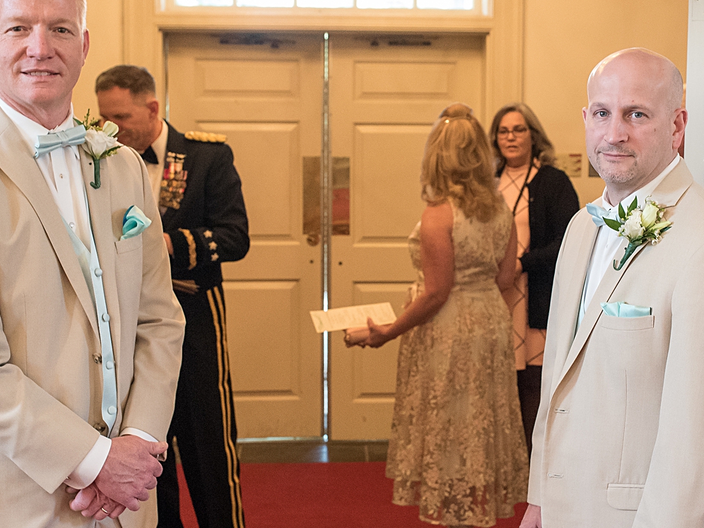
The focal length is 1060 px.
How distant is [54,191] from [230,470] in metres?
1.74

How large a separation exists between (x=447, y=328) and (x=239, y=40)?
109 inches

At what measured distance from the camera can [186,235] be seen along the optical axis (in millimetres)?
3397

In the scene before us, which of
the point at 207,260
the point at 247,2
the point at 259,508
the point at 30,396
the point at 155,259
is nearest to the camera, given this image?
the point at 30,396

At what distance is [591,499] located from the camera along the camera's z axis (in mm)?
1887

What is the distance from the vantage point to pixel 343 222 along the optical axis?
5867 mm

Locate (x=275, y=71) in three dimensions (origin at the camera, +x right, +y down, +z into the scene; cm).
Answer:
(-41, -105, 581)

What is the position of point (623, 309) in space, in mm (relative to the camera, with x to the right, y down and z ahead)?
(481, 81, 1848)

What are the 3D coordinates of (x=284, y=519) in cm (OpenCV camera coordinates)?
(-29, 111, 461)

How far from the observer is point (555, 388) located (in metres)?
1.97

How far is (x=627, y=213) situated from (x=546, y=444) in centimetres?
47

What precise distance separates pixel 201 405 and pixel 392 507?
1.64 meters

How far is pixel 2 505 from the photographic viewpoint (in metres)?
1.85

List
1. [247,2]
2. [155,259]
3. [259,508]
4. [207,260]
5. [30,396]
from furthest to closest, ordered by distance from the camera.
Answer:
[247,2], [259,508], [207,260], [155,259], [30,396]

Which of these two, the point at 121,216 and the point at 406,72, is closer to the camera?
the point at 121,216

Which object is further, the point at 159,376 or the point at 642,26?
the point at 642,26

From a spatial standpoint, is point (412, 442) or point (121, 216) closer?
point (121, 216)

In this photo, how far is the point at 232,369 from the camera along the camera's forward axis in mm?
5879

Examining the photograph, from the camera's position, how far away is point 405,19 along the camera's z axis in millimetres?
5650

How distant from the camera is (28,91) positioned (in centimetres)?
189

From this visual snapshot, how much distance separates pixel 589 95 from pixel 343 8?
12.9ft

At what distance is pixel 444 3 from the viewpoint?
569cm

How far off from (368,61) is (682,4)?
1.68 m
